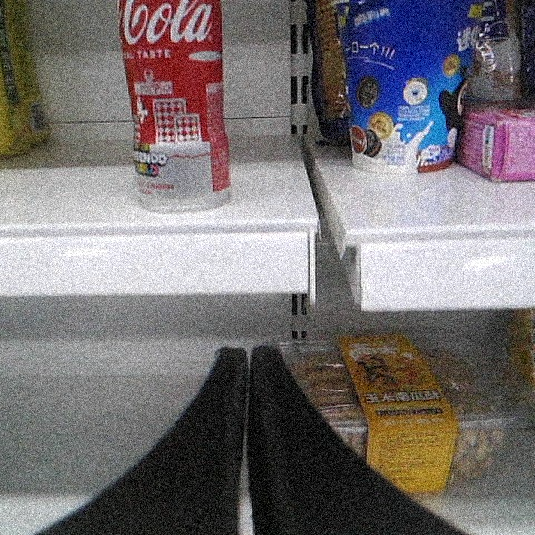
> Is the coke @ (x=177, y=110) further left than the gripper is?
Yes.
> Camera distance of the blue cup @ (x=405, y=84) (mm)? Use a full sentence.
From the lens, the blue cup @ (x=405, y=84) is about 338 mm away.
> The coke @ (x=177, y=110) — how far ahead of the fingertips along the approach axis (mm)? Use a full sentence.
The gripper's remaining advance to be level with the coke @ (x=177, y=110) is 182 mm.
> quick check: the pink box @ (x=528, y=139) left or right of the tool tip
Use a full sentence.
From the hand's current position, the pink box @ (x=528, y=139) is to the right.
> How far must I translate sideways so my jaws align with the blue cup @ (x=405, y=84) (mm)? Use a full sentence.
Laterally, the blue cup @ (x=405, y=84) lies away from the gripper tips by 97 mm to the right.
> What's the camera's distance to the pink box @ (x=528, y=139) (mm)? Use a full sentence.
The camera's distance to the pink box @ (x=528, y=139) comes out to 312 mm.
